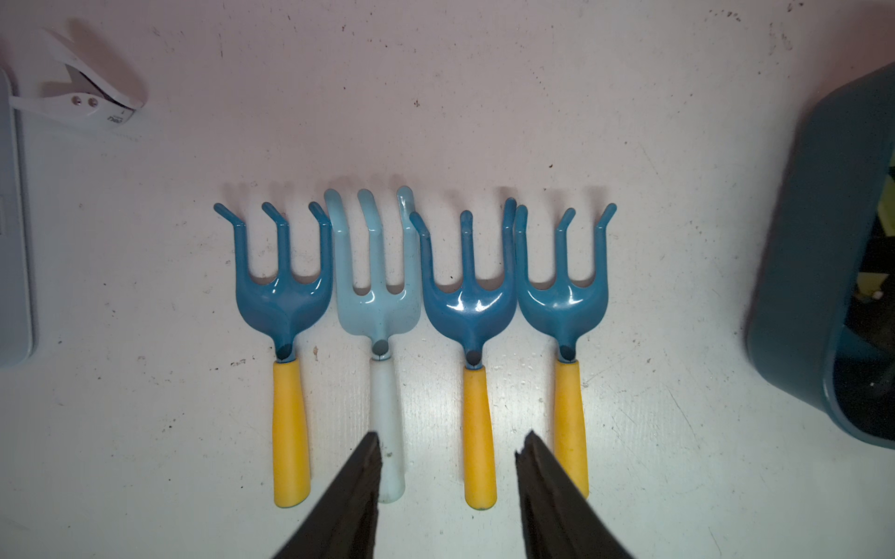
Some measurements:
Before approaching the white clip, the arm must first move 23.1 centimeters left and 8.6 centimeters up.
The approach depth from the fingertips to the white clip is about 16.3 centimeters.
